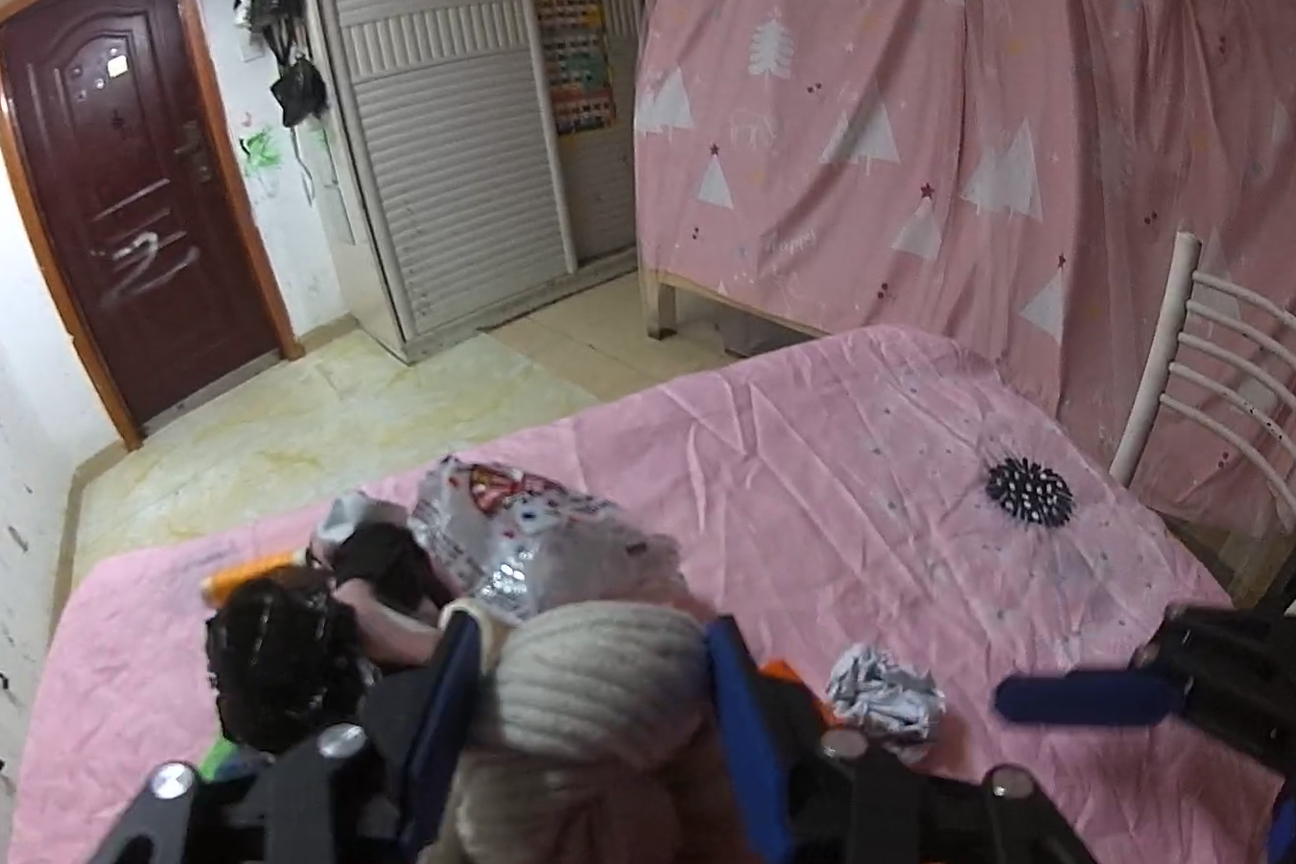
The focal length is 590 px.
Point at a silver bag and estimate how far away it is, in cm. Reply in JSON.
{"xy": [524, 538], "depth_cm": 15.0}
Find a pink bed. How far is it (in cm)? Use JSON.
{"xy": [823, 462], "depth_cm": 26.3}
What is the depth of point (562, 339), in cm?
202.8
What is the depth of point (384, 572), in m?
0.198
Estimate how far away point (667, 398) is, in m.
0.315
